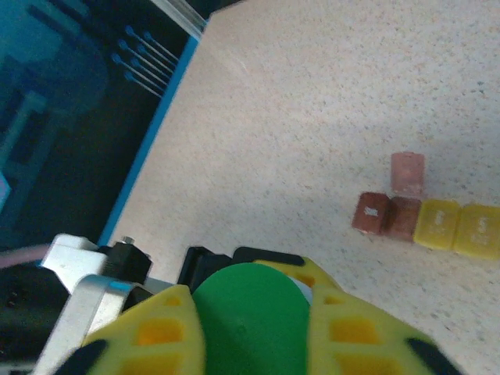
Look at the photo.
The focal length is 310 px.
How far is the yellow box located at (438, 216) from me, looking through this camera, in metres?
0.249 metres
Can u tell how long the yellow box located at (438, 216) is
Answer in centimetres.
4.0 centimetres
